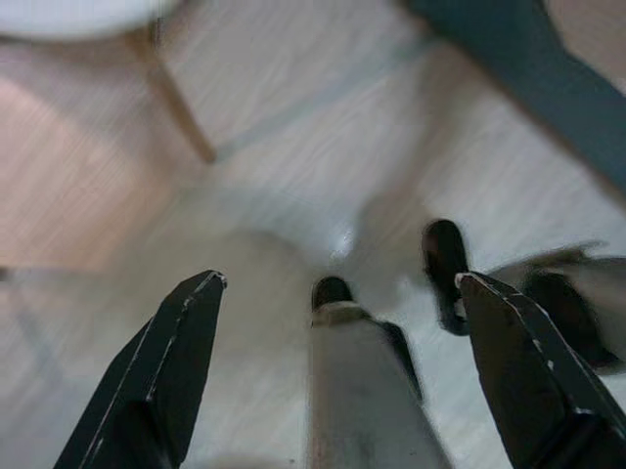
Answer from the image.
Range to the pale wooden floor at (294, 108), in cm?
Around 61.6 centimeters.
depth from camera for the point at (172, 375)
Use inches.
Around 2.9 inches.
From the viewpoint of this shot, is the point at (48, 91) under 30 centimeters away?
No.
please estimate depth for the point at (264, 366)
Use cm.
Around 64.6 centimeters.
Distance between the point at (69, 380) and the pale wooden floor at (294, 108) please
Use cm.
Around 55.8 centimeters.
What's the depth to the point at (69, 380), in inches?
Around 24.8 inches.
